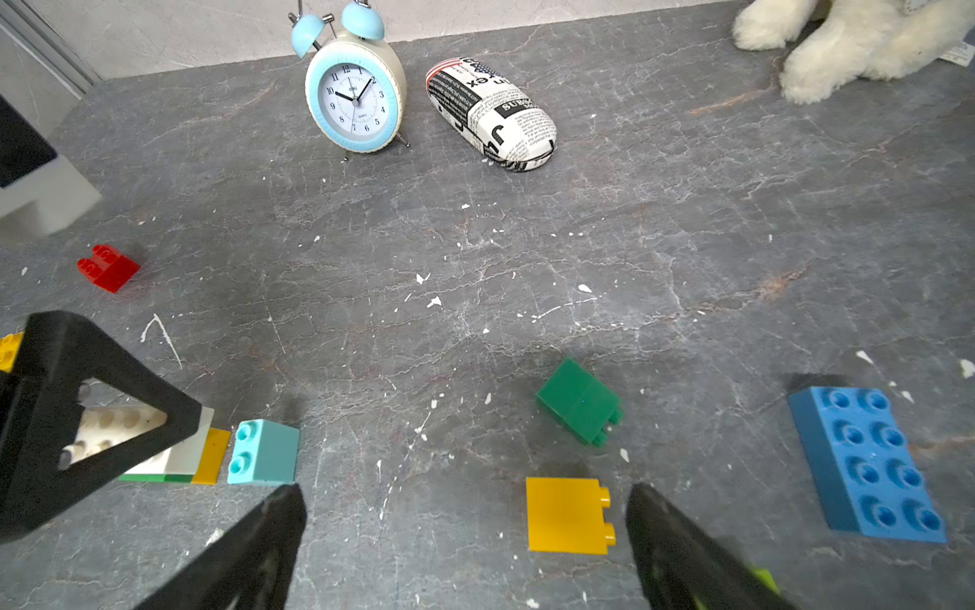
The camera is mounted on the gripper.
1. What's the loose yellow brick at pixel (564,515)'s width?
3.9 cm
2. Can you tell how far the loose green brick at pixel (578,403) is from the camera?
20.0 cm
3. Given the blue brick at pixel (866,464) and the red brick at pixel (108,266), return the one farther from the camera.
the red brick
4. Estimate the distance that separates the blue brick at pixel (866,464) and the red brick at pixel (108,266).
54.5 cm
